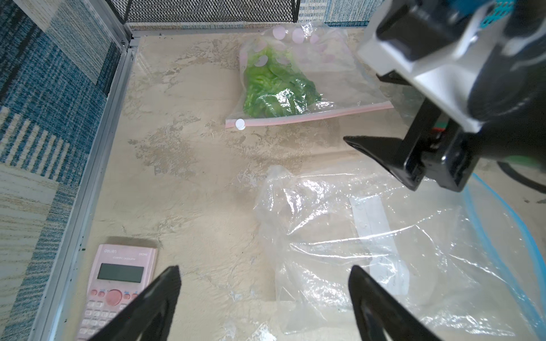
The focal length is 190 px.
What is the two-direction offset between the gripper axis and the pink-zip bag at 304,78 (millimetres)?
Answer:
right: 63 millimetres, then up: 66 millimetres
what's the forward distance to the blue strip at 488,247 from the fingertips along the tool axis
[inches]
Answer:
about 5.6 inches
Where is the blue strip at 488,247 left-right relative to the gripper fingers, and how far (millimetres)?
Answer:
right: 339 millimetres
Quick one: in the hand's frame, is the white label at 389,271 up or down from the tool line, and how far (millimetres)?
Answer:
down: 166 millimetres
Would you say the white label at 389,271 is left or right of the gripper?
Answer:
right
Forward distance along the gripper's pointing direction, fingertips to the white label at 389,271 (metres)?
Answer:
about 0.119 metres
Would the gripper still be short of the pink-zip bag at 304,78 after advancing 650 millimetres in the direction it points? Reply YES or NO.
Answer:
NO
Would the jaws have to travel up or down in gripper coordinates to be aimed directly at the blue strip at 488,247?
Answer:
down
